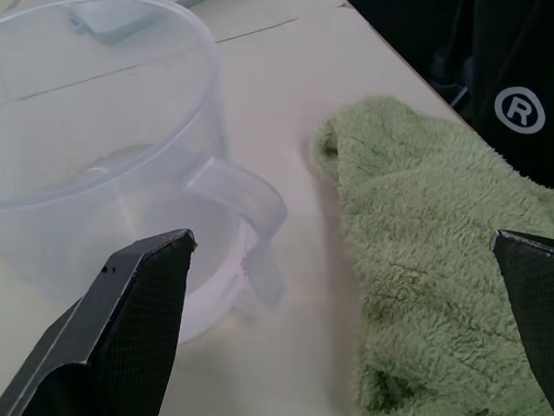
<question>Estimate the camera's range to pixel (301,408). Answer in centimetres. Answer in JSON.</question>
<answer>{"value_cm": 15.1}</answer>
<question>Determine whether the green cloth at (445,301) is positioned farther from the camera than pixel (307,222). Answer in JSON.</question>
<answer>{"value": false}</answer>
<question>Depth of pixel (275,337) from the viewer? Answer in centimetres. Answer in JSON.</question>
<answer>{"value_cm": 17.0}</answer>
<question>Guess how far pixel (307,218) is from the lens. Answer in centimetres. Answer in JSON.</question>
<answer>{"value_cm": 20.7}</answer>
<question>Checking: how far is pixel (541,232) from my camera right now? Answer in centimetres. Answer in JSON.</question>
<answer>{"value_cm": 15.0}</answer>
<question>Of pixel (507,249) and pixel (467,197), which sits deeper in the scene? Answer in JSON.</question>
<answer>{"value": "pixel (467,197)"}</answer>
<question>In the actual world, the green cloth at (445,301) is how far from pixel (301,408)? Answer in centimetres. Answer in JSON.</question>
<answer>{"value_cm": 6.4}</answer>
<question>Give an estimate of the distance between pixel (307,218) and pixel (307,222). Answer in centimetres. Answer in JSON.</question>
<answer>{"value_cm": 0.2}</answer>
